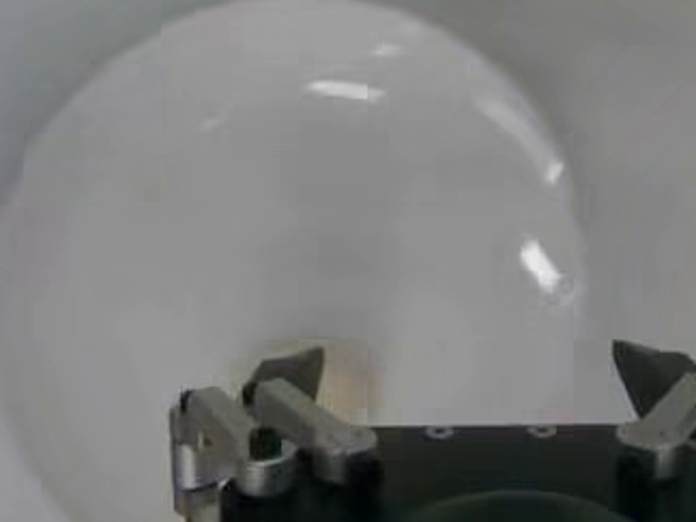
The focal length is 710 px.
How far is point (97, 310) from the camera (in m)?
0.34
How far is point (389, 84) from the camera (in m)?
0.39
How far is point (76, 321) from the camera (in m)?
0.34
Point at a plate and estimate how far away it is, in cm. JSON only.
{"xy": [286, 243], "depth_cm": 38.0}
